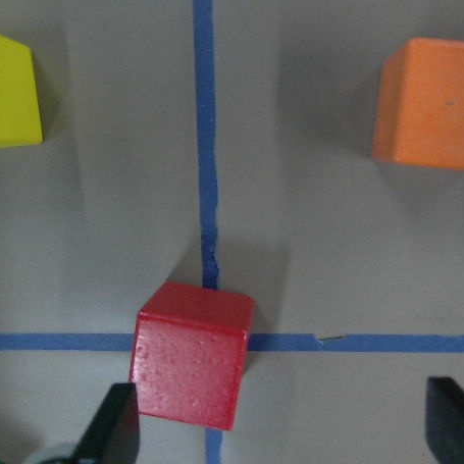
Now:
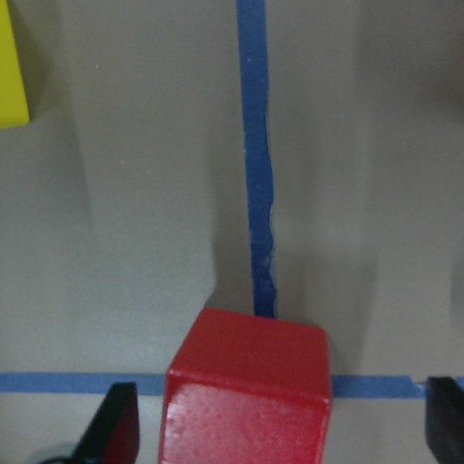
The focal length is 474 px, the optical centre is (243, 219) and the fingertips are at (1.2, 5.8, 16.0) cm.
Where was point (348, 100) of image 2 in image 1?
[270, 136]
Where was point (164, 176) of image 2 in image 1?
[140, 185]
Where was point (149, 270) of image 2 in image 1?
[126, 253]
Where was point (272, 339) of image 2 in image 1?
[213, 300]
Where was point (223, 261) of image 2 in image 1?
[181, 247]
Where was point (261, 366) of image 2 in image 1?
[203, 313]
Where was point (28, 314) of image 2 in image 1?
[30, 287]
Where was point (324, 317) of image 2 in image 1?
[253, 290]
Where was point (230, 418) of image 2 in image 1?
[180, 345]
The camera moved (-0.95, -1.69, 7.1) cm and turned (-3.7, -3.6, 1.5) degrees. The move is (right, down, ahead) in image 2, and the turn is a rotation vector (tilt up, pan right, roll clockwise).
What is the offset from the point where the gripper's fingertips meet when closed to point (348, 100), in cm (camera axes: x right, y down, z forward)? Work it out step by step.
Same point in image 1: (270, 136)
Lens distortion: small
Corrected for the turn = (270, 136) rotated by (3.7, 3.6, -1.5) degrees = (298, 102)
Disparity in x = 298 - 348 = -50 px
Pixels from centre = 298 - 243 = 55 px
Depth = (focal length * move right - pixels from centre * move ahead) / disparity = (474 * (-0.95) - 55 * 7.1) / (-50) = (-450.3 - 390.5) / (-50) = -840.8 / (-50) = 16.8 cm
Right of the camera = (x - centre x) * depth / focal length = (348 - 243) * 16.8 / 474 = 3.7 cm
Down from the camera = (y - centre y) * depth / focal length = (100 - 219) * 16.8 / 474 = -4.2 cm
From the fingertips = (right, down, depth) - fingertips = (3.7, -4.2, 16.8) - (1.2, 5.8, 16.0) = (2.5, -10.0, 0.8) cm
Between the fingers? no
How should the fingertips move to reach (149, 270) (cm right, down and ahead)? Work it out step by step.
Same point in image 1: (126, 253)
Lens distortion: small
Corrected for the turn = (126, 253) rotated by (3.7, 3.6, -1.5) degrees = (158, 225)
Disparity in y = 225 - 270 = -45 px
Pixels from centre = 225 - 219 = 6 px
Depth = (focal length * move down - pixels from centre * move ahead) / disparity = (474 * (-1.69) - 6 * 7.1) / (-45) = (-801.06 - 42.6) / (-45) = -843.66 / (-45) = 18.7 cm
Right of the camera = (x - centre x) * depth / focal length = (149 - 243) * 18.7 / 474 = -3.7 cm
Down from the camera = (y - centre y) * depth / focal length = (270 - 219) * 18.7 / 474 = 2.0 cm
From the fingertips = (right, down, depth) - fingertips = (-3.7, 2.0, 18.7) - (1.2, 5.8, 16.0) = (-4.9, -3.8, 2.7) cm
Between the fingers? no
